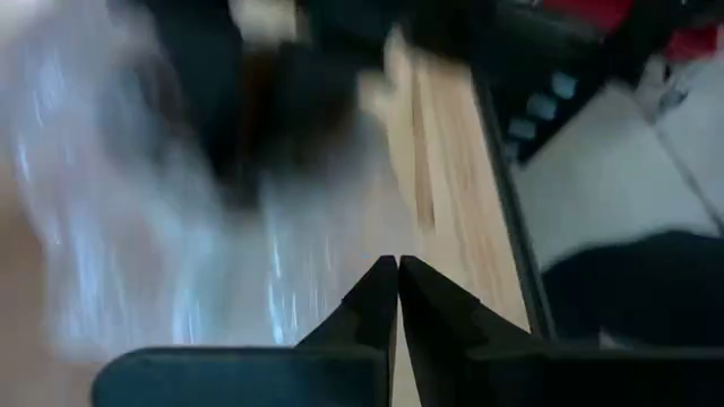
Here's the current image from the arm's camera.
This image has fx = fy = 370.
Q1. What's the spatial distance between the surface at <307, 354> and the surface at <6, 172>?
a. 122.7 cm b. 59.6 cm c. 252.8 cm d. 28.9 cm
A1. d.

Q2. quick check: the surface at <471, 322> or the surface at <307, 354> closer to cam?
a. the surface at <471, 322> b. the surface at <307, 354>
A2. b.

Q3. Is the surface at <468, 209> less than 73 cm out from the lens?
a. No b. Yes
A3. b.

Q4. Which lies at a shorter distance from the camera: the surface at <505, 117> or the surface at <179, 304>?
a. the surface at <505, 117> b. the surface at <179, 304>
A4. b.

